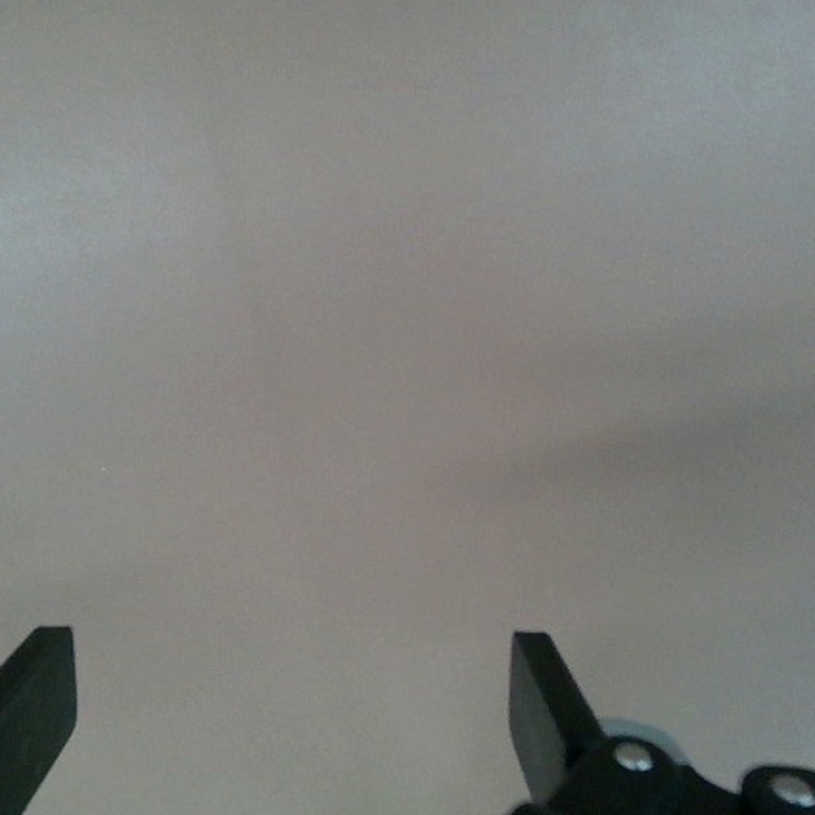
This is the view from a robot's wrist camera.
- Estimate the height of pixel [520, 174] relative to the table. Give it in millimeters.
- Its height is 0mm.
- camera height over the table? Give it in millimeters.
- It's 556mm up.
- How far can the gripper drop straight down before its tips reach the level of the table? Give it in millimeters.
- The drop is 405mm.
